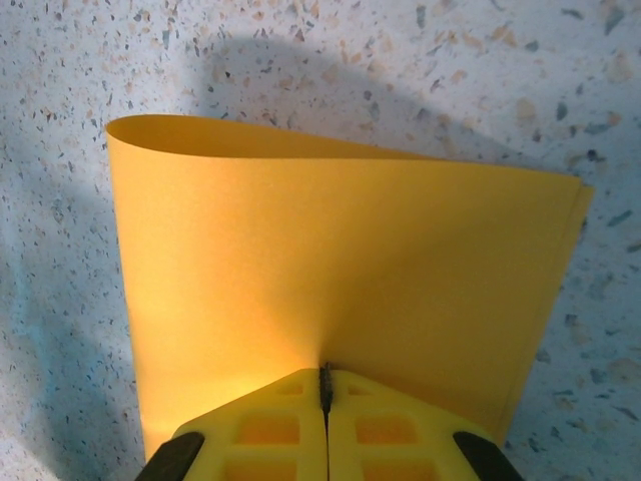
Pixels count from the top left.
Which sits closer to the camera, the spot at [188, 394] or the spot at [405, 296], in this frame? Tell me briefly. That's the spot at [405, 296].
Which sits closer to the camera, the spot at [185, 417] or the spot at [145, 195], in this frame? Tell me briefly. That's the spot at [145, 195].
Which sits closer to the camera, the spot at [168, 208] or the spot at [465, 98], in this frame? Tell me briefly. That's the spot at [465, 98].
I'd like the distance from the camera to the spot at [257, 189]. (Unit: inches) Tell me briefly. It's roughly 3.1 inches from the lens.
